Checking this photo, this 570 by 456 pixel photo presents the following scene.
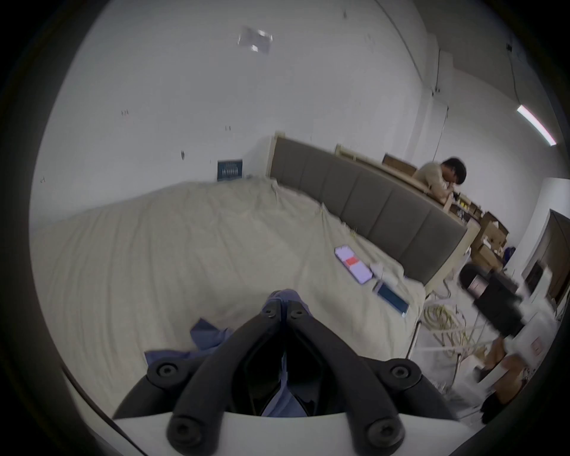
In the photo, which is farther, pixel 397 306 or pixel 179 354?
pixel 397 306

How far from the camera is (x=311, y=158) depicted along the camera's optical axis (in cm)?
79.3

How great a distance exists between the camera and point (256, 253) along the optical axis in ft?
1.699

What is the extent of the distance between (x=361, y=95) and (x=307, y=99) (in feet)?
2.785

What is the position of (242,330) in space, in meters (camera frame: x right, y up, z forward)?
(-0.021, -0.050, 0.072)

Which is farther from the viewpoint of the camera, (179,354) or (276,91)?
(276,91)

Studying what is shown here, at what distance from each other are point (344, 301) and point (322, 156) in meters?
0.634

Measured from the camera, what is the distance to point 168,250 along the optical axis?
443 mm

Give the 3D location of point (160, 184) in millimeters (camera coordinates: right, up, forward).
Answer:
(-721, 257, 776)

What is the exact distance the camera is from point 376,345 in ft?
1.091

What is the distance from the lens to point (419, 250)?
475 mm

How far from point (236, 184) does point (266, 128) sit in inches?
18.75

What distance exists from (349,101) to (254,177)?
1296mm

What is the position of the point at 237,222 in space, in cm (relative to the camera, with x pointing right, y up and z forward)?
(-18.5, 2.3, 62.6)

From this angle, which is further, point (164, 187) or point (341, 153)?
point (341, 153)

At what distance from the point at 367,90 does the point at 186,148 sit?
6.462 ft

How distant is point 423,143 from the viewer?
2.376 meters

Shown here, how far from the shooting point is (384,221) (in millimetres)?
573

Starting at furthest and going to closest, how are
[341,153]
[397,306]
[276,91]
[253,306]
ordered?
1. [341,153]
2. [276,91]
3. [397,306]
4. [253,306]

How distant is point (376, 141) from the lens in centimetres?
204.0

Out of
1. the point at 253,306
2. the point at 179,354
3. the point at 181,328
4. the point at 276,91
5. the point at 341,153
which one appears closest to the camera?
the point at 179,354

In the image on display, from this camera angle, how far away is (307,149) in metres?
0.806

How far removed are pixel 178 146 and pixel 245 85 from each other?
53.3 cm
